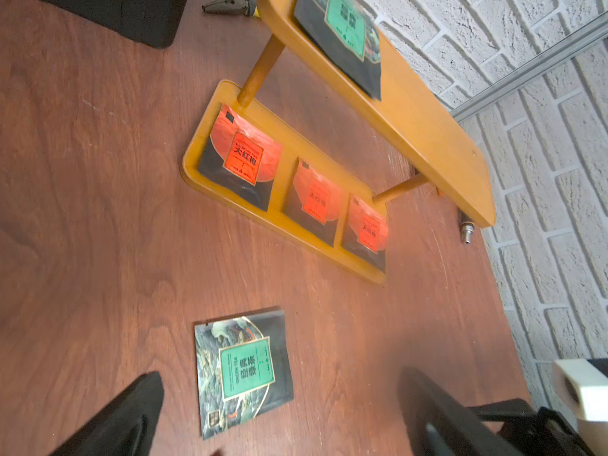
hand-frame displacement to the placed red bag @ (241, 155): Left by 1.7 inches, up by 1.4 inches, forward by 8.5 inches
